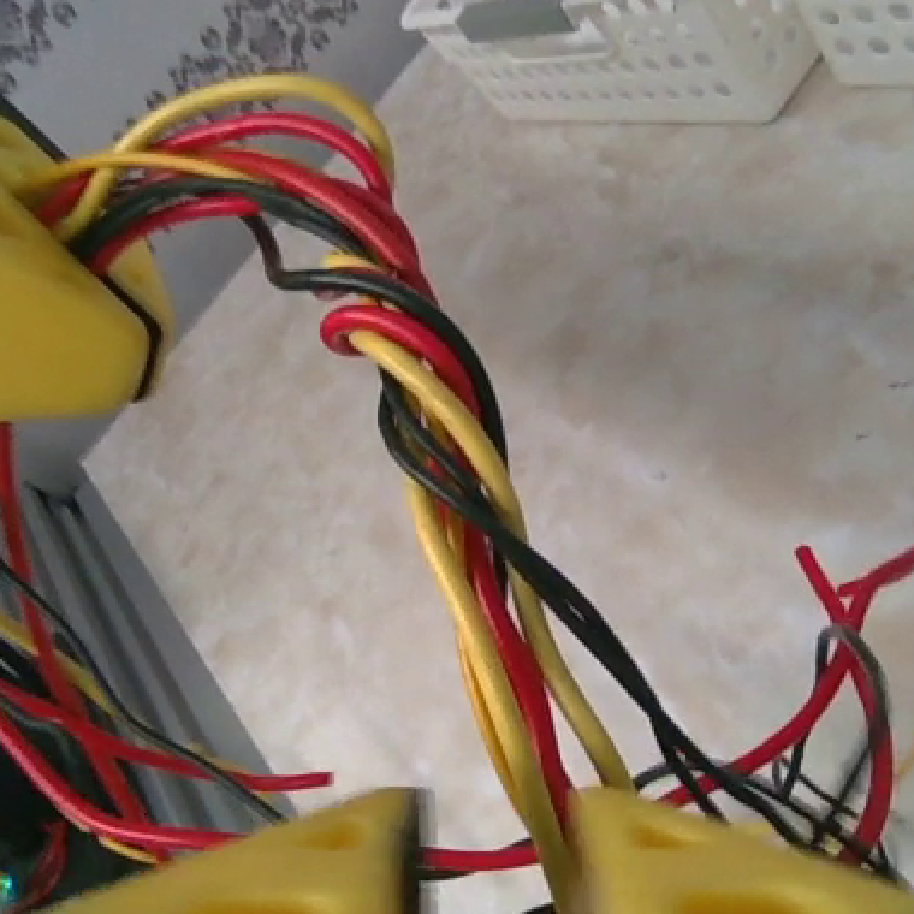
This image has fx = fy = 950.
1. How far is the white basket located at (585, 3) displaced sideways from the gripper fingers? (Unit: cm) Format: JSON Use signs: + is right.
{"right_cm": 3.7}
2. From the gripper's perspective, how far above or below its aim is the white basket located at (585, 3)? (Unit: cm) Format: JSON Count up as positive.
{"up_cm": 7.9}
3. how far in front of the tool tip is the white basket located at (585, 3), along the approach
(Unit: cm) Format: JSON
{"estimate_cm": 34.4}
